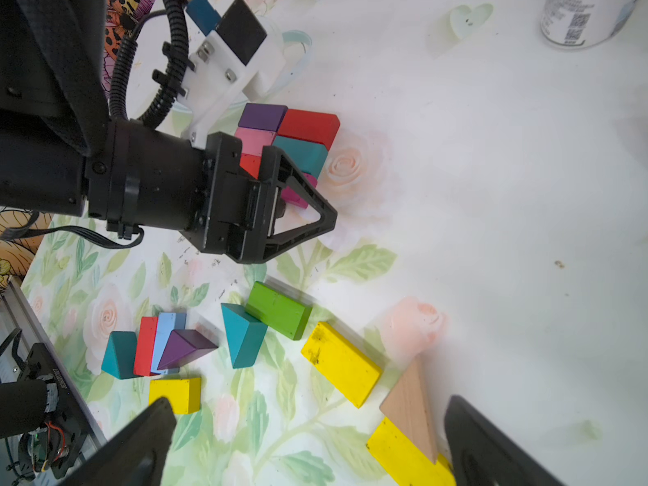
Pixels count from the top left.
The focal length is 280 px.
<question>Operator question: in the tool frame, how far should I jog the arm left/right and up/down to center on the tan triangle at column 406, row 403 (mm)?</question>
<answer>Right: 61 mm; down: 70 mm</answer>
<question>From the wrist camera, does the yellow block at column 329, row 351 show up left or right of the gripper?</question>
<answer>Right</answer>
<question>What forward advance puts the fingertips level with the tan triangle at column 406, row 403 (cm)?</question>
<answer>About 5.4 cm</answer>
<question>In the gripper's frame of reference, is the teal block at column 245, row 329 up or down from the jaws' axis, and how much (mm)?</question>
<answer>Down: 76 mm</answer>
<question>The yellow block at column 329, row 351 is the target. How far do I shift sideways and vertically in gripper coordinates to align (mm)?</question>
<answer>Right: 16 mm; down: 75 mm</answer>
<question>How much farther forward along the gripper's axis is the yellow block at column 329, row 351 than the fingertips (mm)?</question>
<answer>About 99 mm</answer>
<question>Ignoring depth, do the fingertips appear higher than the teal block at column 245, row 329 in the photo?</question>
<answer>Nope</answer>
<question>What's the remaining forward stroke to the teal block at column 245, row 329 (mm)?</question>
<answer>About 122 mm</answer>
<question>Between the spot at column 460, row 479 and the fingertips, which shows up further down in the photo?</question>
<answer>The spot at column 460, row 479</answer>
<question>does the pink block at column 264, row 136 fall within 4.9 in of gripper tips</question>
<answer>Nope</answer>
